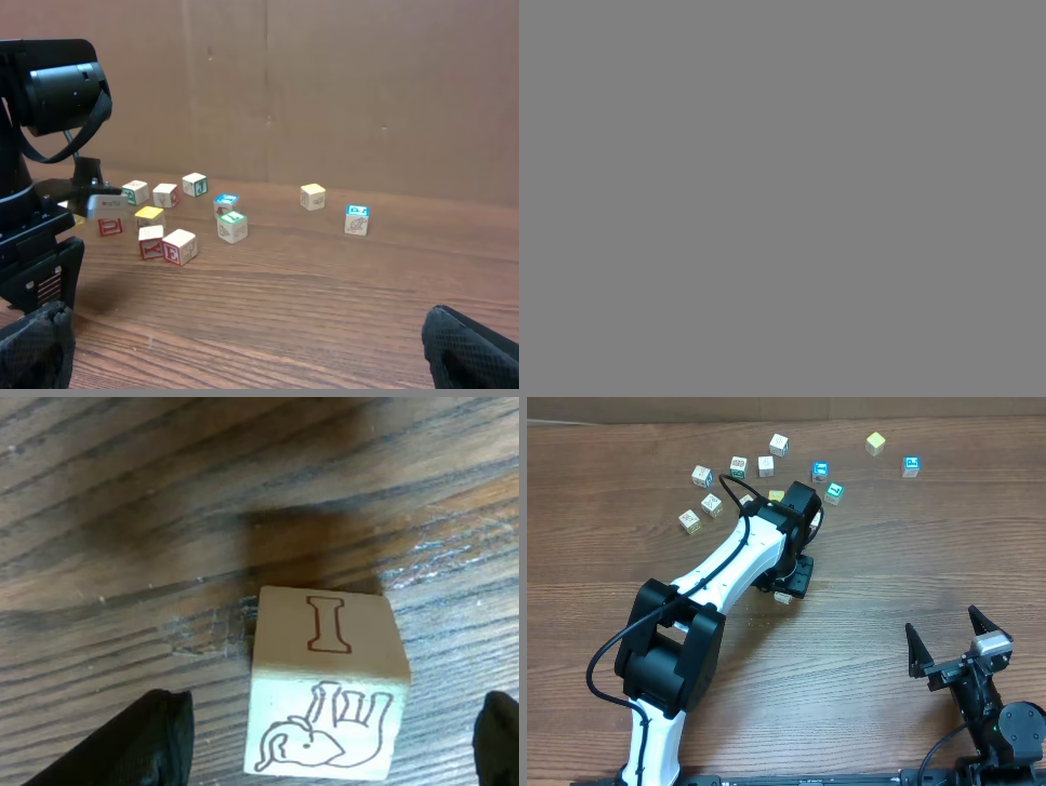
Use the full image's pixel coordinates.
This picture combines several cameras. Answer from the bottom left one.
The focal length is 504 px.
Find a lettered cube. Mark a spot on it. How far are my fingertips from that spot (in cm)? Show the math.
Where the fingertips would meet: pixel (311, 719), depth ≈ 9.5 cm
Lettered cube: pixel (323, 680), depth ≈ 9.3 cm
Ahead = object depth − fingertip depth = 9.3 − 9.5 = -0.2 cm
Right of the fingertips ≈ 0.2 cm
Down from the fingertips ≈ -0.8 cm
Total distance = √(ahead² + right² + down²) = √((-0.2)² + 0.2² + (-0.8)²) = 0.8 cm
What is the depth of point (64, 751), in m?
0.138
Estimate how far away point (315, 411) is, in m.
0.104
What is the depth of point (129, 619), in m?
0.122
